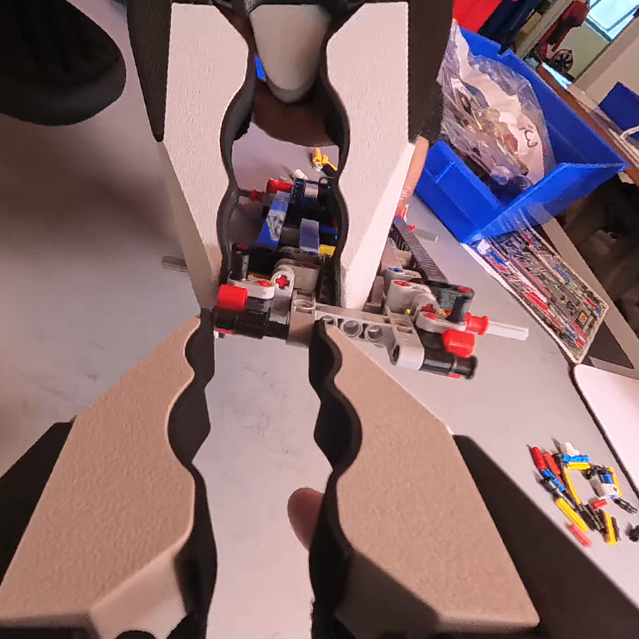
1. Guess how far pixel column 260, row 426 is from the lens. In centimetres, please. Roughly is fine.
23 cm.
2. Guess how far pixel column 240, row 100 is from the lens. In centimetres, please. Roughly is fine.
16 cm.
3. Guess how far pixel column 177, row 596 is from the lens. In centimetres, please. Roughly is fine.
6 cm.
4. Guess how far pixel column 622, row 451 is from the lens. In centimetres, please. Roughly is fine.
41 cm.
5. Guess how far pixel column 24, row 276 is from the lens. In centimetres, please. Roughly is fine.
21 cm.
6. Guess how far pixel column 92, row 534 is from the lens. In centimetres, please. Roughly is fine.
7 cm.
